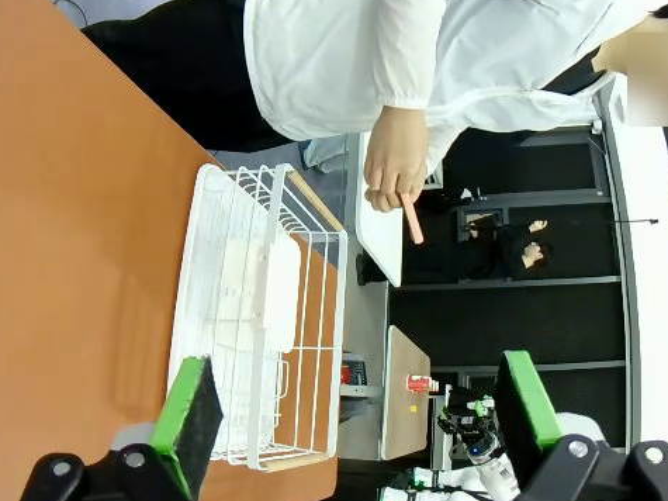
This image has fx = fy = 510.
Measured from the camera, the closer of the spot at column 86, row 368 and the spot at column 602, row 152 is the spot at column 86, row 368.
In terms of distance to the camera, between the spot at column 394, row 476 and the spot at column 38, row 55 the larger belongs to the spot at column 394, row 476.
The spot at column 646, row 159 appears at a camera distance of 372cm.
